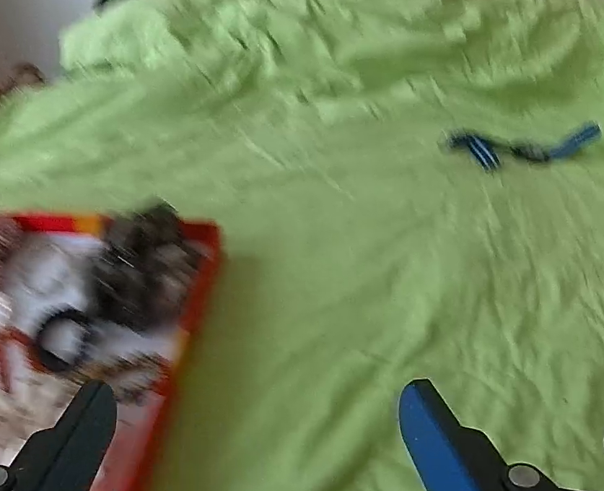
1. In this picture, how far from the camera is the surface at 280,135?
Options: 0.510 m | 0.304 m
0.510 m
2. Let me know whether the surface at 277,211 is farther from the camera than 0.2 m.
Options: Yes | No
Yes
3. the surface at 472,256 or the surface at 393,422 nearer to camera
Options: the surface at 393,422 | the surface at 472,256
the surface at 393,422
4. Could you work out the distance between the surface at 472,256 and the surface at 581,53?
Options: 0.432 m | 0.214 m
0.432 m
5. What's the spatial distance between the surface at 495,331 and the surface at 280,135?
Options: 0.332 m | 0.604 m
0.332 m
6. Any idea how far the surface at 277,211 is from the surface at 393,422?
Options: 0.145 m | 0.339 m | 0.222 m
0.222 m
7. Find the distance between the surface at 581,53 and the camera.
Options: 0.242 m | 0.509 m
0.509 m
